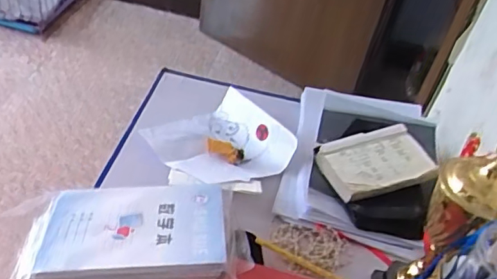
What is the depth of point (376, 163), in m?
0.763
